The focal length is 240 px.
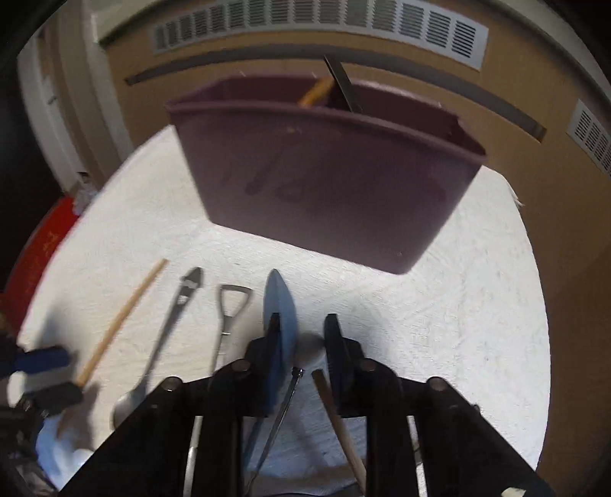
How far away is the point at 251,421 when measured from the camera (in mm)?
108

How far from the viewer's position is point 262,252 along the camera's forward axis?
172 mm

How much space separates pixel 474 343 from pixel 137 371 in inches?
9.36

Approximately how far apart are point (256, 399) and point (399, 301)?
0.384 feet

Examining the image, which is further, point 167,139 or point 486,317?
point 167,139

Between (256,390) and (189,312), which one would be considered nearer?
(256,390)

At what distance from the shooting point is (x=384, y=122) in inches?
3.25

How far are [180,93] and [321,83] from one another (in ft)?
1.396

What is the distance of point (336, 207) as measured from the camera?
0.129 meters

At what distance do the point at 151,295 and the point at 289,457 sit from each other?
144 mm

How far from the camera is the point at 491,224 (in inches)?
7.83

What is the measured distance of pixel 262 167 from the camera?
0.397ft

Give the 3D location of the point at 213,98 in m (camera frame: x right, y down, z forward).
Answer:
(-0.067, -0.120, 0.136)

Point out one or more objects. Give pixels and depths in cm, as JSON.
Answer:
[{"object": "thin metal rod", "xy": [283, 405], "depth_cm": 11.4}, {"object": "dark flat handle", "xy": [342, 82], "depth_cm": 12.0}]

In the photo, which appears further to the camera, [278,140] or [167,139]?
[167,139]

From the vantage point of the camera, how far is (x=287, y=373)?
12.5 cm

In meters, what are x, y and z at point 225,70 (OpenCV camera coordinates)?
(-0.139, -0.335, 0.299)

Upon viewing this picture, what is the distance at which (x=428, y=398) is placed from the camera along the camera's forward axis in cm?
6.4
